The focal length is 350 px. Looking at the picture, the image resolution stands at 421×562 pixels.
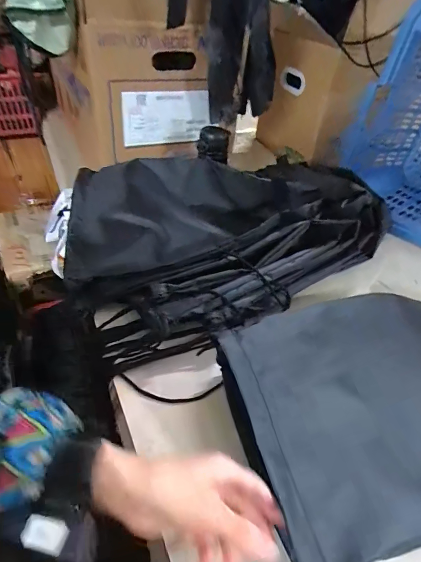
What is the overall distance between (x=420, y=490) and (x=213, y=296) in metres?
0.305

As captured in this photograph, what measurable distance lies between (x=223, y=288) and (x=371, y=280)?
0.950 ft

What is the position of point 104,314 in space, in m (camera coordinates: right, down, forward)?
(-0.147, 0.047, 0.490)

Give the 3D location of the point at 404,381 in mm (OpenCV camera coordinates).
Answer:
(237, 122, 430)

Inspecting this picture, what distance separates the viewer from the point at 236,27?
613 mm

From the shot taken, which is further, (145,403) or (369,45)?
(369,45)

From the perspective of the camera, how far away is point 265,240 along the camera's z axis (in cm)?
55.1

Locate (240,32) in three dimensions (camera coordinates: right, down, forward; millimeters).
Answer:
(53, -438, 622)

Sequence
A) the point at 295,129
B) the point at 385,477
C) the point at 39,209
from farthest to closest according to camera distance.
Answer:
the point at 39,209
the point at 295,129
the point at 385,477

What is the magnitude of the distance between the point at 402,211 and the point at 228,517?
753 millimetres

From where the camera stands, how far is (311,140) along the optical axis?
1.021 m

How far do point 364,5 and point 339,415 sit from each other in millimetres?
741

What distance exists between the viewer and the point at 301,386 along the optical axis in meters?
0.393

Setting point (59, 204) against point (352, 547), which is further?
point (59, 204)

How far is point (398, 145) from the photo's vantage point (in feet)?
2.761

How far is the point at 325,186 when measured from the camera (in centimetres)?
64.4

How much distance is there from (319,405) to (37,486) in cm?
27.7

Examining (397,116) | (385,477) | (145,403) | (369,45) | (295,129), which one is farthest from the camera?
(295,129)

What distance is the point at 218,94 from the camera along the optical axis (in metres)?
0.691

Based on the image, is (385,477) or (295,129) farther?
(295,129)

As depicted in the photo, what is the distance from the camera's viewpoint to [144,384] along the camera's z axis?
0.431 meters

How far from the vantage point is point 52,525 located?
0.829 ft

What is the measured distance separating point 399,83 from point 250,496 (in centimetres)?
79.6
